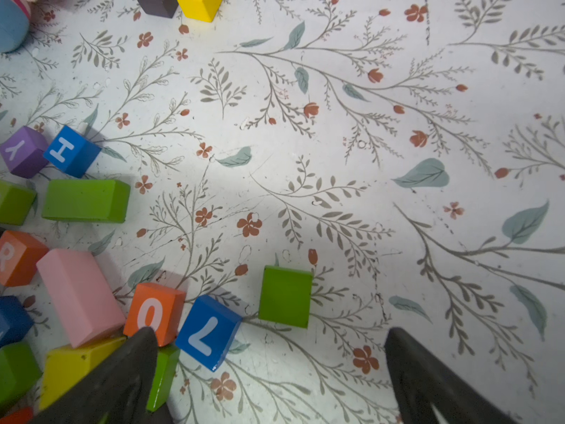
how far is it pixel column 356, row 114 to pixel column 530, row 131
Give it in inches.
About 4.3 in
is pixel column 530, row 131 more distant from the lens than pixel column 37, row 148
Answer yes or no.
No
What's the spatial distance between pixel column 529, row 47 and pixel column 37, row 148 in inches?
About 15.1 in
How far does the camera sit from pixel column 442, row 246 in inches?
About 6.1 in
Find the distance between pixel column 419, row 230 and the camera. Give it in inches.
About 6.2 in
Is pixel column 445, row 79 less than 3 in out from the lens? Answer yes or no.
No
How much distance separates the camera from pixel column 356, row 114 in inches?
About 7.0 in
